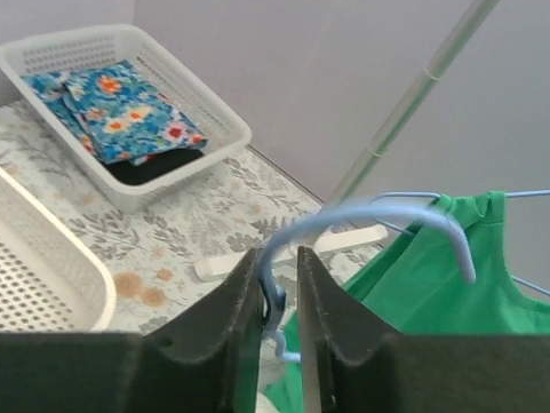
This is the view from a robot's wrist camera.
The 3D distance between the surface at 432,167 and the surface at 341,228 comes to 7.7 inches.
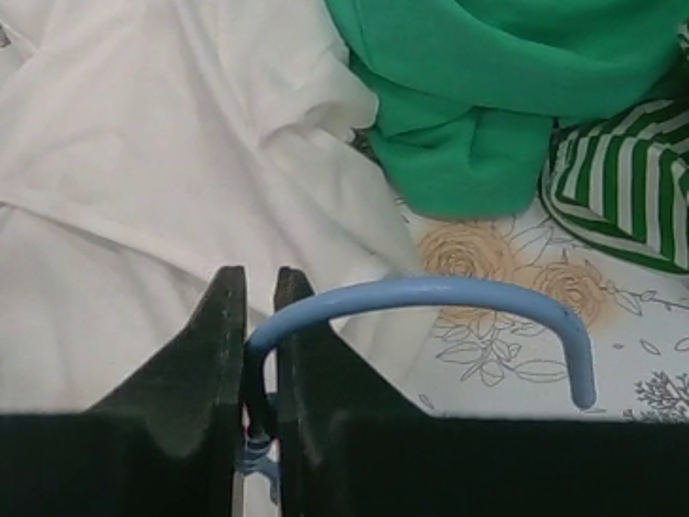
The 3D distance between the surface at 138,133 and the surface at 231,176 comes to 2.7 inches.
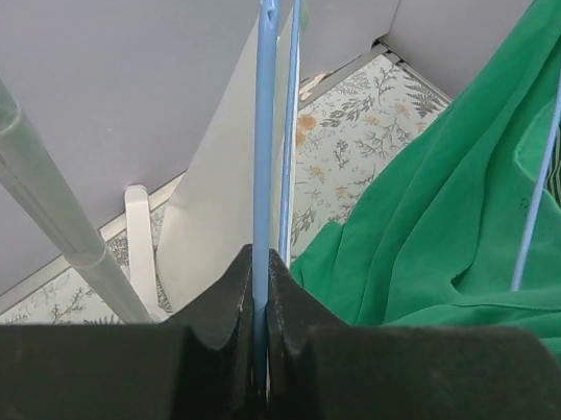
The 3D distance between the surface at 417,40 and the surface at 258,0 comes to 14.6 inches.
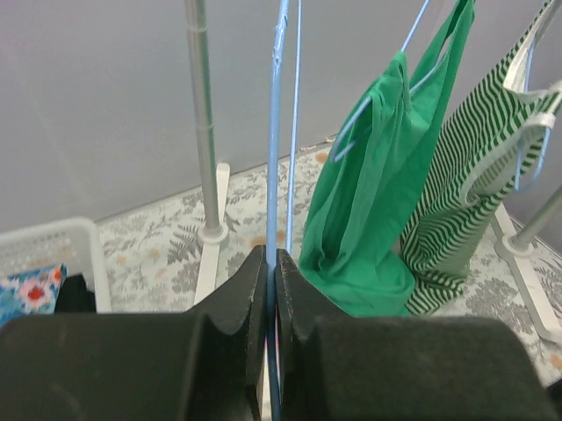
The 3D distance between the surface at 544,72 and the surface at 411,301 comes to 19.5 inches.
